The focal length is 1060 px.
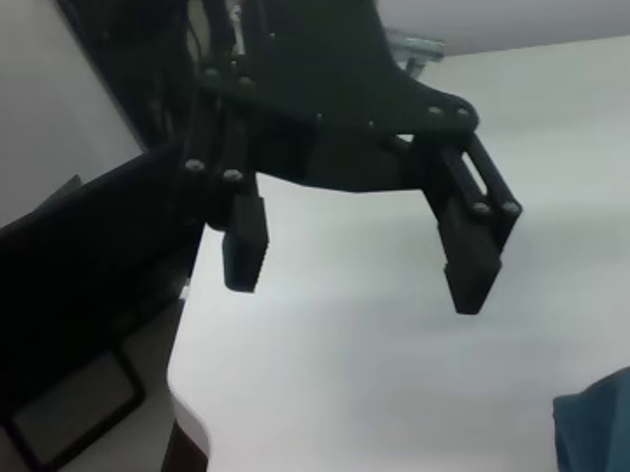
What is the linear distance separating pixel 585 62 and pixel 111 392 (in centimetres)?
43.0

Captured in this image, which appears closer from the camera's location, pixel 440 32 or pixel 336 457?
pixel 336 457

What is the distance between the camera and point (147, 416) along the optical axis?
79.4cm

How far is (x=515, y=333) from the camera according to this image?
1.489 ft

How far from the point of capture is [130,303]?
0.824 m

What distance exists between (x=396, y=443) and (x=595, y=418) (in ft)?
0.262

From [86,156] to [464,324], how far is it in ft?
5.250

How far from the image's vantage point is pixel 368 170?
0.322 meters

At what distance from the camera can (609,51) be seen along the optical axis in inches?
30.34

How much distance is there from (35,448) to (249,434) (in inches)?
15.64

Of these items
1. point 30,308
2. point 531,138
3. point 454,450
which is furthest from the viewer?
point 30,308

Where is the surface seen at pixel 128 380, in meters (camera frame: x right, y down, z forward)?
(-0.139, 0.108, 0.822)

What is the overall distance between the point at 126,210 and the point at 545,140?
0.311 m

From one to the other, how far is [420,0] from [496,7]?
64 mm

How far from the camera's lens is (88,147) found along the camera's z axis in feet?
6.467

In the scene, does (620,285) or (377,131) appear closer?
(377,131)

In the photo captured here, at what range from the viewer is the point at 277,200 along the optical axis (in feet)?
2.026

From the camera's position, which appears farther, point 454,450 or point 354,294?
point 354,294

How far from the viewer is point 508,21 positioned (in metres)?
0.885

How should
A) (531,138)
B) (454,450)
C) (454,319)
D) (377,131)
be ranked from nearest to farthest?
(377,131) → (454,450) → (454,319) → (531,138)

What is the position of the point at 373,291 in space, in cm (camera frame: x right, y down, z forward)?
(2.8, 2.6, 50.7)

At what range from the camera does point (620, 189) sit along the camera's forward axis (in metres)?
0.564

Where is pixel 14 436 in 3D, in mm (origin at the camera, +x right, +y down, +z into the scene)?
(-207, 138, 772)
